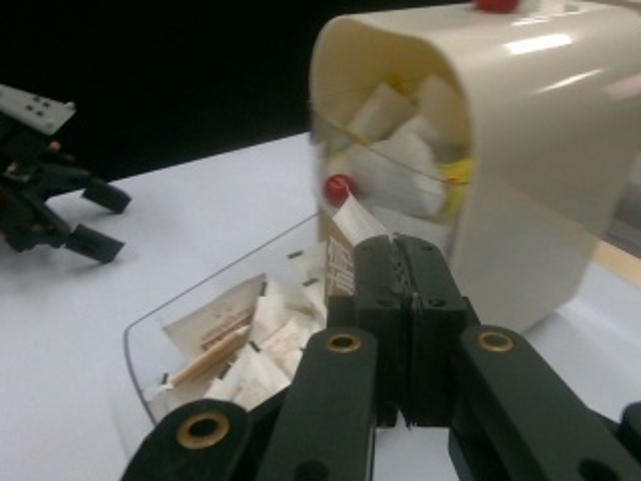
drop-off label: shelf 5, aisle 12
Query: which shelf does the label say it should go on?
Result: the label says shelf 5.
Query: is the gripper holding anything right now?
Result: it looks like it's holding or touching a small brown and white packet.
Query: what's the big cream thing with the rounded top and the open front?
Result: a plastic container or dispenser
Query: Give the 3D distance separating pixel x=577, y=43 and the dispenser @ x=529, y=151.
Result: About 58 millimetres
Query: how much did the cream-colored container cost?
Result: can't tell from the photo
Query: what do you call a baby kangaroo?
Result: a joey
